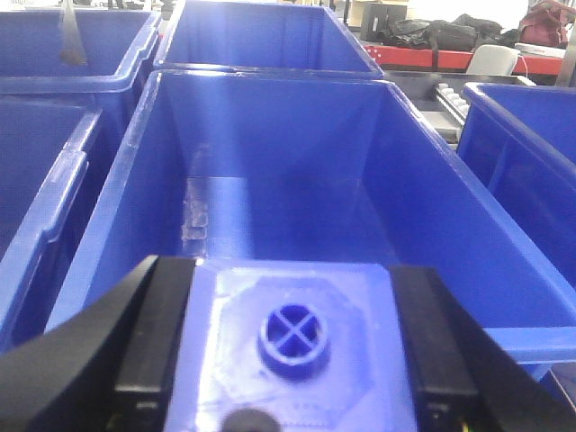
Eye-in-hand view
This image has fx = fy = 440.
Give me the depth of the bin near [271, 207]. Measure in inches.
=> 25.4 in.
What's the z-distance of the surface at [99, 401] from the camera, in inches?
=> 2.9 in.
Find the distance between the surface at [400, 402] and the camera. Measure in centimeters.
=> 7.6 cm.
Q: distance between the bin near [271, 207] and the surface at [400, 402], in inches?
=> 22.4 in.
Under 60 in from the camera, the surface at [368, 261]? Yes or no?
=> Yes.
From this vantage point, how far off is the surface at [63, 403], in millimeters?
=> 62 mm.
